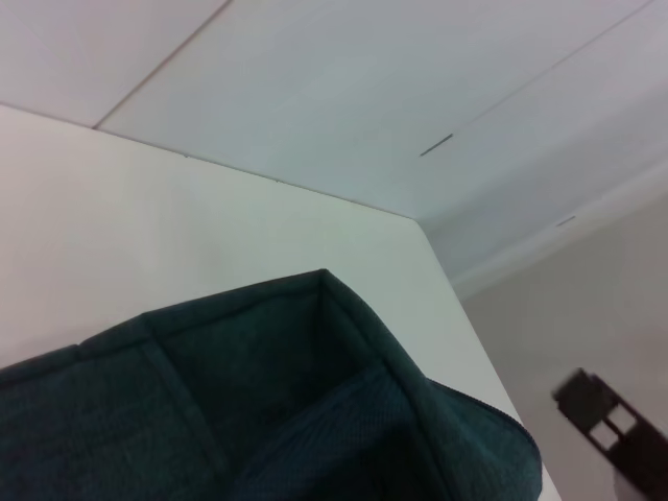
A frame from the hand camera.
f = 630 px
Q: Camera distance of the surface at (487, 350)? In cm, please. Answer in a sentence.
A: In this image, the depth of the surface at (487, 350) is roughly 158.0 cm.
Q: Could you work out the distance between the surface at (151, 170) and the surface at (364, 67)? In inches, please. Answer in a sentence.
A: The segment joining the surface at (151, 170) and the surface at (364, 67) has a length of 7.3 in.
